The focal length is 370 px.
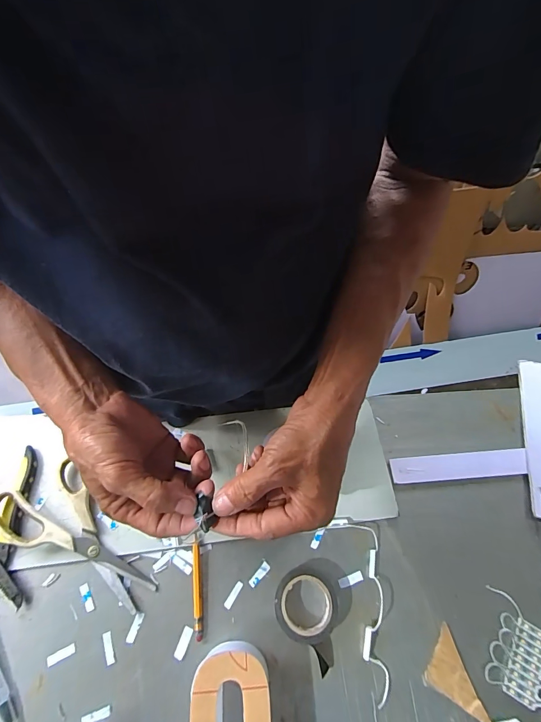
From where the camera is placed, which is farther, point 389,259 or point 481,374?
point 481,374

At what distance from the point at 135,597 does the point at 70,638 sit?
6.6 cm

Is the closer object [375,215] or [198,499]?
[198,499]

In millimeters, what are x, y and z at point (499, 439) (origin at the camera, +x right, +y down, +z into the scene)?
(277, 94, 443)

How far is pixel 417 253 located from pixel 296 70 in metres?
0.158

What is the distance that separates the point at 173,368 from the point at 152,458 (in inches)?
3.49

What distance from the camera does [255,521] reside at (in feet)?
0.926

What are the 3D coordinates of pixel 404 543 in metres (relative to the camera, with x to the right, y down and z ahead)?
(0.143, 0.195, 0.391)

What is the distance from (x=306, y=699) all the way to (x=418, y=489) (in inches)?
8.85

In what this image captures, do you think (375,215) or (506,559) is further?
(506,559)

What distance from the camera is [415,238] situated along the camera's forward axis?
11.90 inches

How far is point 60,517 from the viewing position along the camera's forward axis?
1.308 ft

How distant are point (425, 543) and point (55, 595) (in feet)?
1.260

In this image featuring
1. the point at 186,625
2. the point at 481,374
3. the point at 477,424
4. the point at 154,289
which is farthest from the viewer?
the point at 481,374

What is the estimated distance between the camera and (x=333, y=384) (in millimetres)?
277

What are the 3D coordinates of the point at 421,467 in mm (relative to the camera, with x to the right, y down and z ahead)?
(173, 122, 422)

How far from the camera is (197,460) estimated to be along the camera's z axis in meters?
0.302

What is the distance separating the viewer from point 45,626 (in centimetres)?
35.6

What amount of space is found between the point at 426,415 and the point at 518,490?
12.4 centimetres

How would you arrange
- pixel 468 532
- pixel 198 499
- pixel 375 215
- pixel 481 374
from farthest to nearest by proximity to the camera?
1. pixel 481 374
2. pixel 468 532
3. pixel 375 215
4. pixel 198 499

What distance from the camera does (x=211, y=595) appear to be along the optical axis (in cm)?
36.7

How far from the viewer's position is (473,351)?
1.385 metres

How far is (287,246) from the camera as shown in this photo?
270 millimetres
